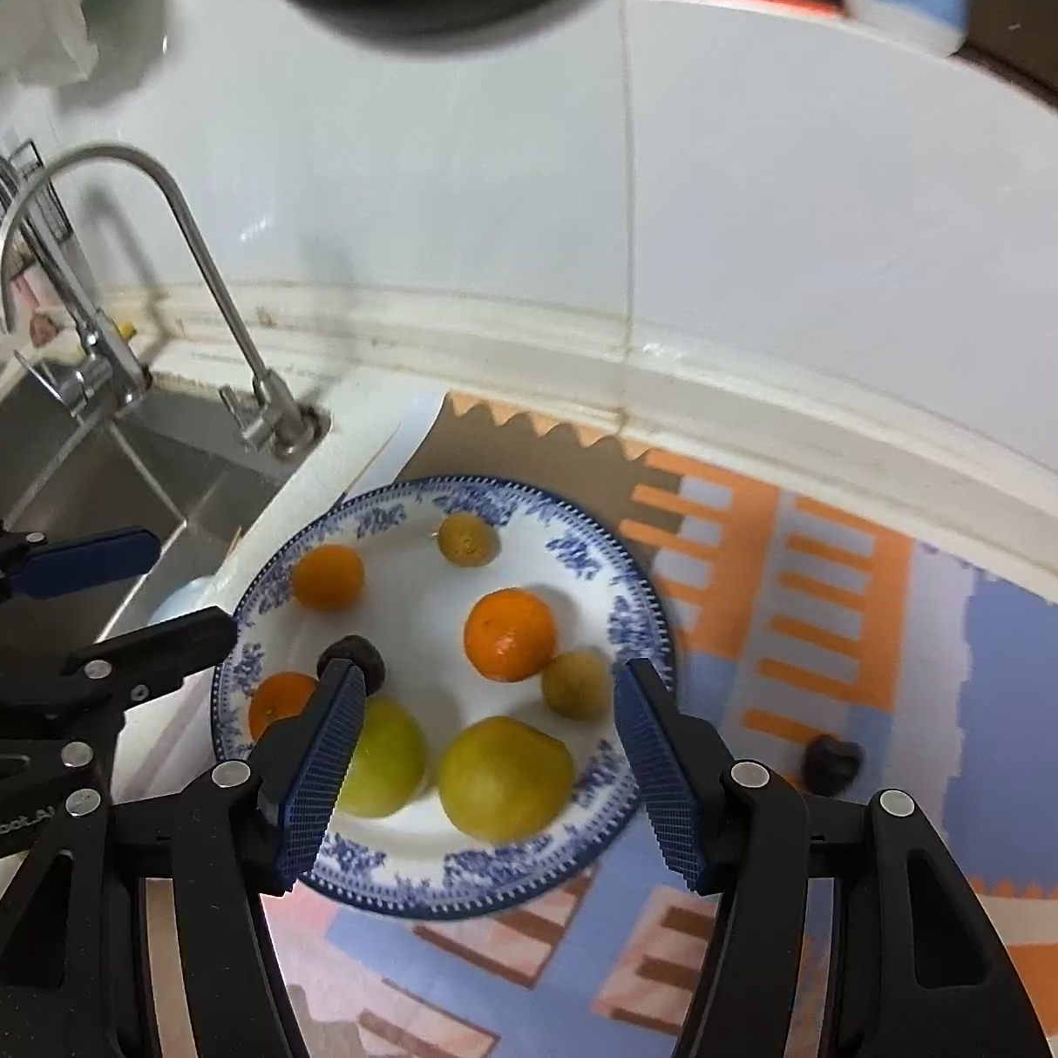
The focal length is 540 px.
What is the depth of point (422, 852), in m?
0.185
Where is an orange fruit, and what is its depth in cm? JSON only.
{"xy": [512, 634], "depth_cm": 21.0}
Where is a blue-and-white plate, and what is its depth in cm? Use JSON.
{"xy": [410, 863], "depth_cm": 18.2}
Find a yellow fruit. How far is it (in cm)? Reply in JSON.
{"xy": [503, 776], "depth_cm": 16.6}
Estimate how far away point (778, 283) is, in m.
0.216
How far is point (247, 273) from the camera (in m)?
0.390
